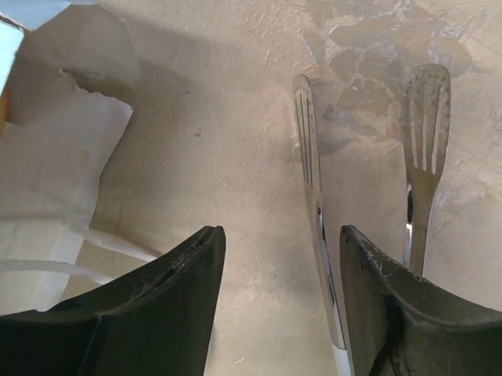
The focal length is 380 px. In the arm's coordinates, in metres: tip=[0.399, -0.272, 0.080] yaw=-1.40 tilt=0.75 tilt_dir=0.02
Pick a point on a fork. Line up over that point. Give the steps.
Fork: pixel (426, 104)
Where the gripper would land: (270, 202)
Error right in the image ≈ 0.089 m
Error up in the image ≈ 0.055 m
Image right, in the arm's axes = (cos(yaw), sin(yaw)) = (cos(-1.40), sin(-1.40)) = (0.170, -0.985)
Image up, in the arm's axes = (-sin(yaw), cos(yaw)) = (0.985, 0.170)
Move = error right × image right + error up × image up = 0.089 × (0.170, -0.985) + 0.055 × (0.985, 0.170) = (0.069, -0.078) m
Goal = tip + move = (0.399, -0.272) + (0.069, -0.078) = (0.468, -0.350) m
Length of the move = √(0.069² + (-0.078)²) = 0.104 m
Lined up to begin with (within 0.02 m)? 0.104 ≥ 0.02, so no
